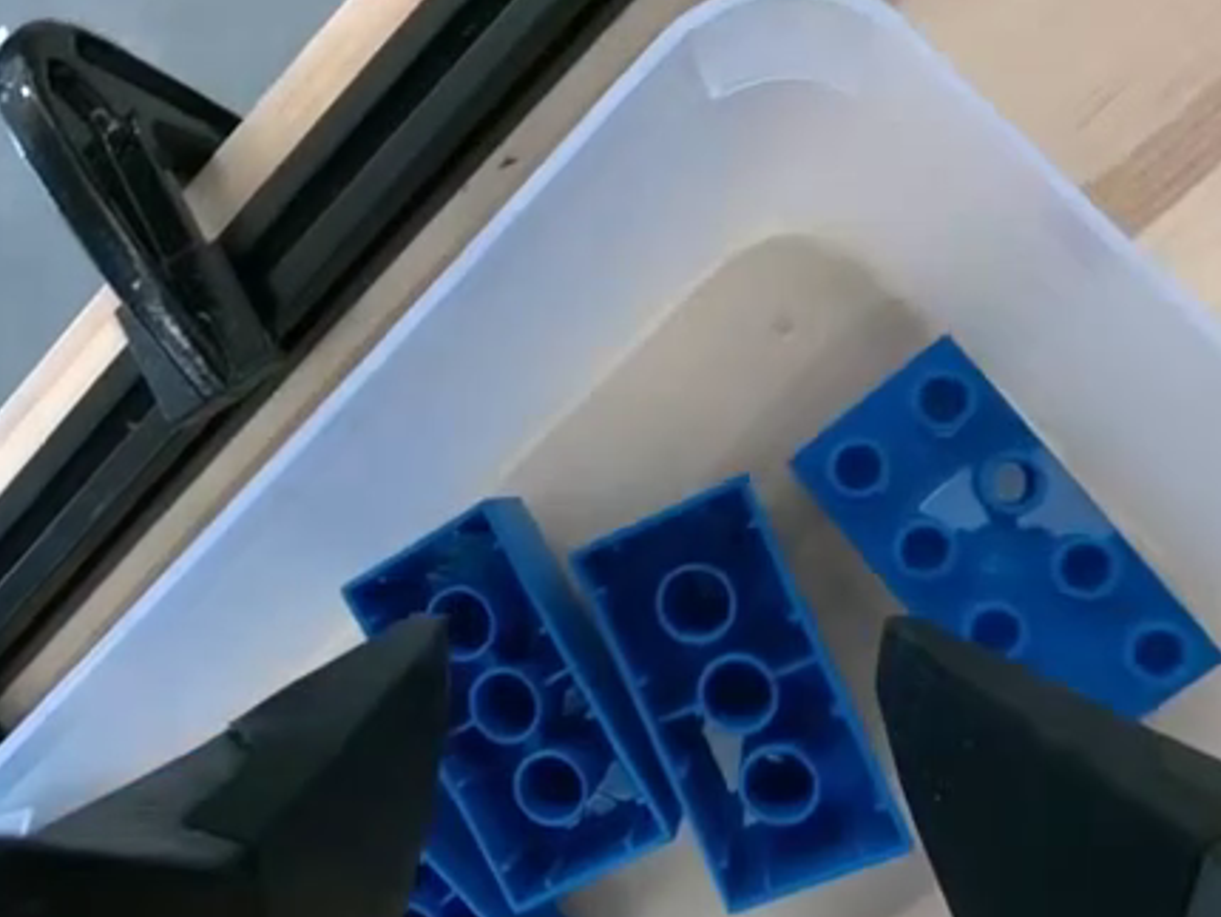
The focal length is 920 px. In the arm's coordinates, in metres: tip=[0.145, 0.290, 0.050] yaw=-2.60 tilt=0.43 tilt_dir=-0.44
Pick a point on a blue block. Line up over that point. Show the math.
Blue block: pixel (699, 611)
Going straight down, the gripper lands at: (724, 618)
Gap right in the picture: about -0.004 m
Gap up in the picture: about 0.000 m
Picture right, in the arm's axes = (cos(yaw), sin(yaw)) = (cos(-2.60), sin(-2.60)) = (-0.857, -0.516)
Picture up, in the arm's axes = (-sin(yaw), cos(yaw)) = (0.516, -0.857)
Move = gap right * picture right + gap up * picture up = -0.004 * (-0.857, -0.516) + 0.000 * (0.516, -0.857) = (0.003, 0.002) m
New position = tip + move = (0.145, 0.290) + (0.003, 0.002) = (0.148, 0.292) m
Distance to move = sqrt(0.003^2 + 0.002^2) = 0.004 m
Already lined up (within 0.02 m)? 0.004 < 0.02, so yes
